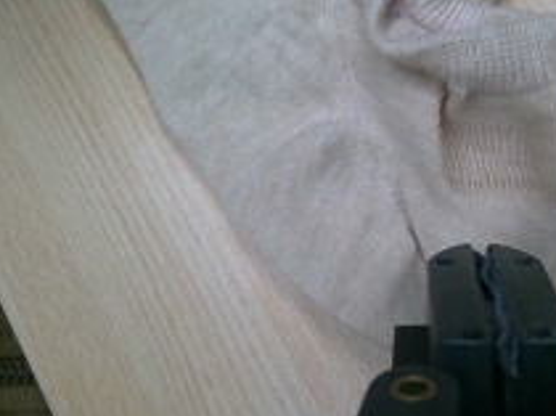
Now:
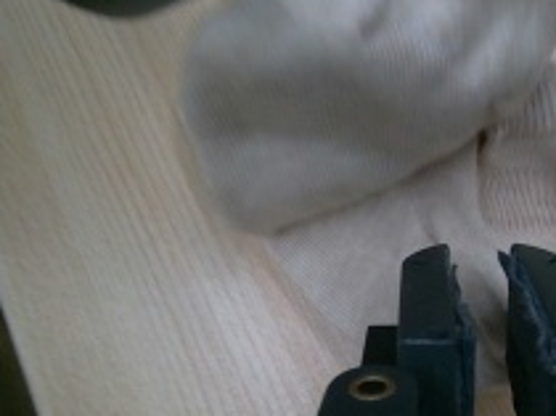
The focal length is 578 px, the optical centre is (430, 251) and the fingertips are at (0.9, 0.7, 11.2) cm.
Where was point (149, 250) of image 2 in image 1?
[94, 154]
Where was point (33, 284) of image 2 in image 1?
out of view
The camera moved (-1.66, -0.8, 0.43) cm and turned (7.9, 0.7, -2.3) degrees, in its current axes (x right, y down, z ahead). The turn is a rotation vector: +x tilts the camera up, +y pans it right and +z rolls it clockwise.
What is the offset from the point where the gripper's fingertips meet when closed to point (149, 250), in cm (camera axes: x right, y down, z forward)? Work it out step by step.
Same point in image 1: (94, 154)
Lens distortion: small
Corrected for the turn = (94, 154) rotated by (-7.9, -0.7, 2.3) degrees = (92, 221)
Disparity in x = 92 - 149 = -57 px
Pixels from centre = 92 - 430 = -338 px
Depth = (focal length * move right - pixels from centre * move ahead) / disparity = (578 * (-1.66) - (-338) * 0.43) / (-57) = (-959.48 - (-145.34)) / (-57) = -814.14 / (-57) = 14.3 cm
Right of the camera = (x - centre x) * depth / focal length = (149 - 430) * 14.3 / 578 = -7.0 cm
Down from the camera = (y - centre y) * depth / focal length = (250 - 251) * 14.3 / 578 = 0.0 cm
From the fingertips = (right, down, depth) - fingertips = (-7.0, 0.0, 14.3) - (0.9, 0.7, 11.2) = (-7.9, -0.7, 3.1) cm
Is that point where the fingertips would close? no
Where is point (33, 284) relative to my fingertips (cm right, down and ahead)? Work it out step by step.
Same point in image 1: out of view, so can't triangulate
Depth by eye: about 13.8 cm
Right of the camera = (x - centre x) * depth / focal length = (33 - 430) * 13.8 / 578 = -9.5 cm
Down from the camera = (y - centre y) * depth / focal length = (284 - 251) * 13.8 / 578 = 0.8 cm
From the fingertips = (right, down, depth) - fingertips = (-9.5, 0.8, 13.8) - (0.9, 0.7, 11.2) = (-10.4, 0.1, 2.6) cm
Is that point where the fingertips would close? no
